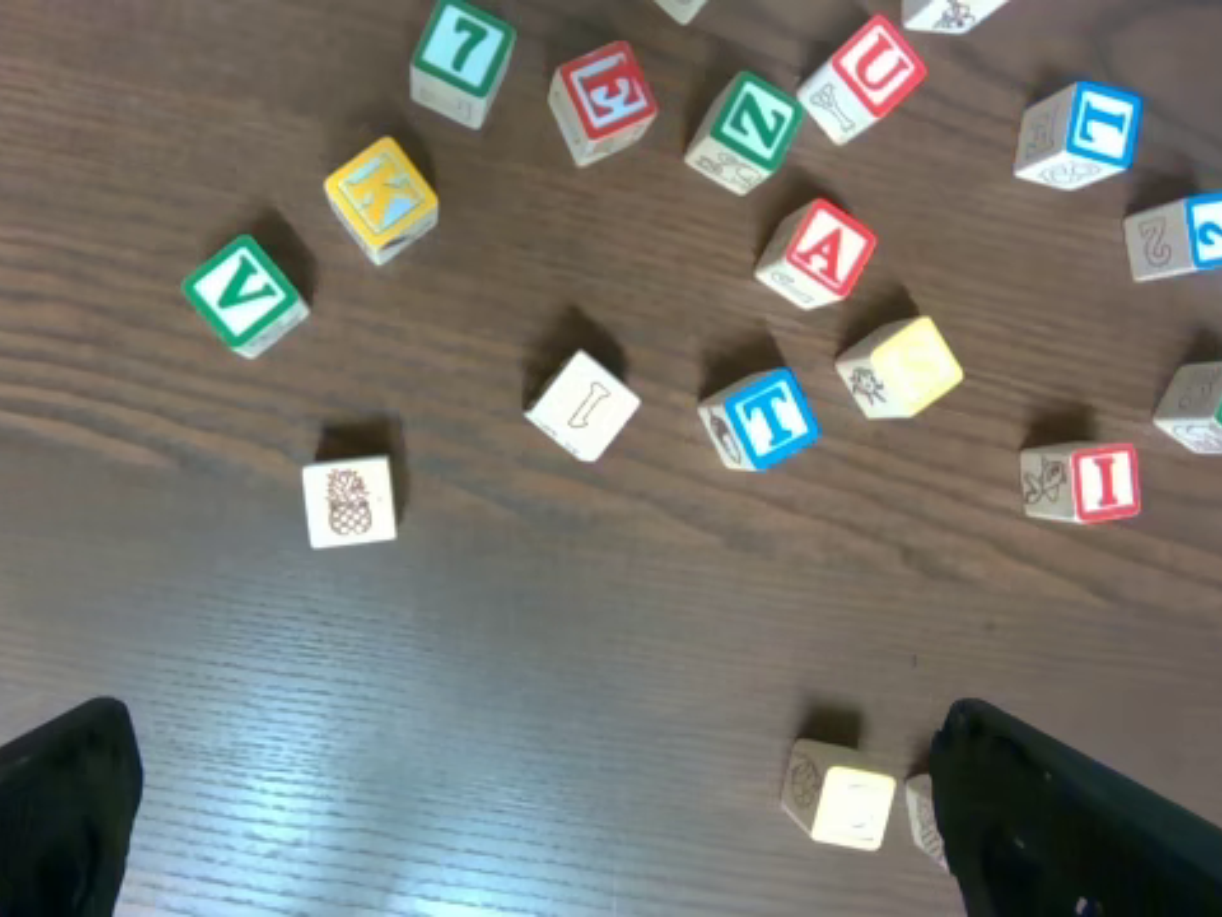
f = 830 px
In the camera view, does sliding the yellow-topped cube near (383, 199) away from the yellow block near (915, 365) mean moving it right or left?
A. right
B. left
B.
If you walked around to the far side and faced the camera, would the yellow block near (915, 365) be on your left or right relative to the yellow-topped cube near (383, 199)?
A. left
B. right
A.
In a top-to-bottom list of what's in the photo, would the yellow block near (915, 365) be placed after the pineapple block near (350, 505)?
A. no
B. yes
A.
